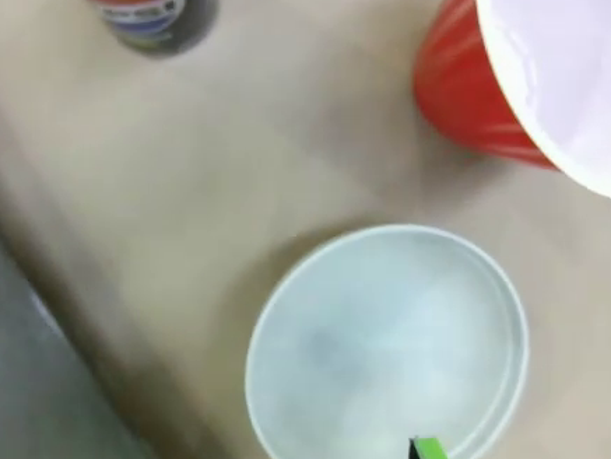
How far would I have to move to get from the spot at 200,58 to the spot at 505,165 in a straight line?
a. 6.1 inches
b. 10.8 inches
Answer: a. 6.1 inches
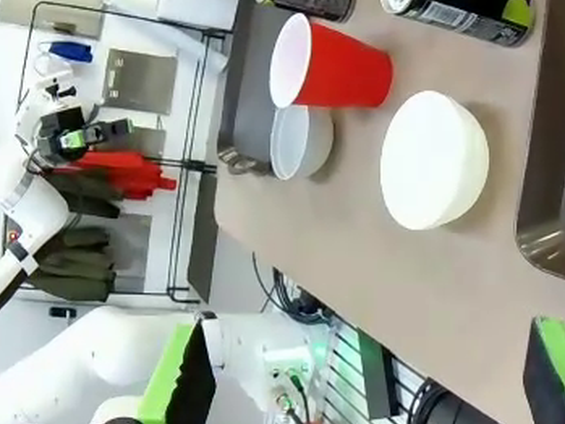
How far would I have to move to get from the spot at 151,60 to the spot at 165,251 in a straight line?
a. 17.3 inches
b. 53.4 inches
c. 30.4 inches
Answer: b. 53.4 inches
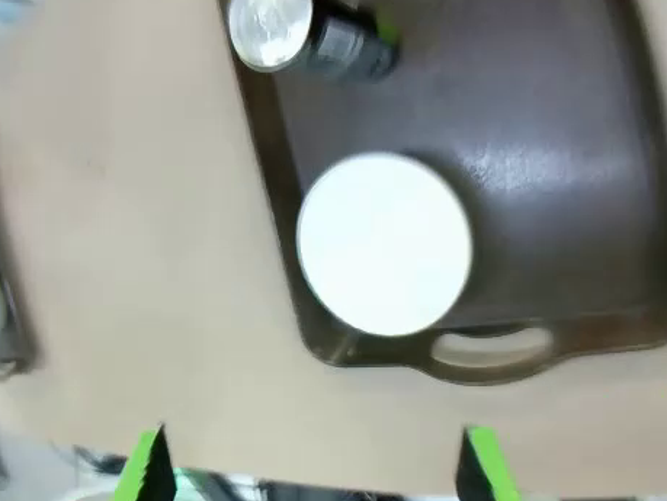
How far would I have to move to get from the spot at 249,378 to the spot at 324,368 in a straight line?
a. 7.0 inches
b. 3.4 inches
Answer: b. 3.4 inches
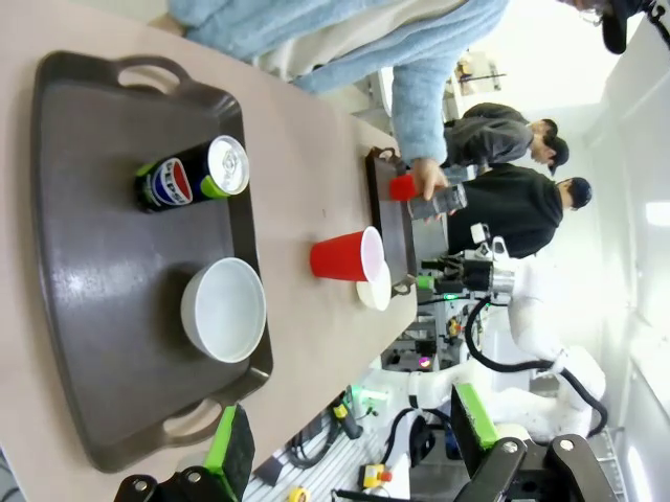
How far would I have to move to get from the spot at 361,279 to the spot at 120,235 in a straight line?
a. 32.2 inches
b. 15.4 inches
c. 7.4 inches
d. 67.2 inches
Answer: b. 15.4 inches
